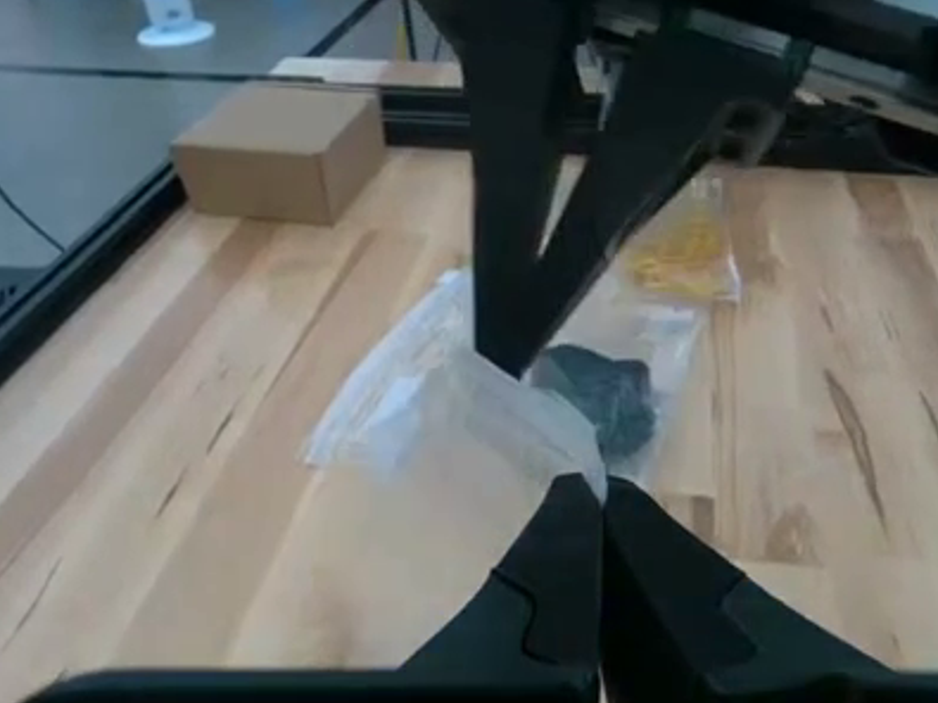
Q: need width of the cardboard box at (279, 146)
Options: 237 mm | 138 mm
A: 138 mm
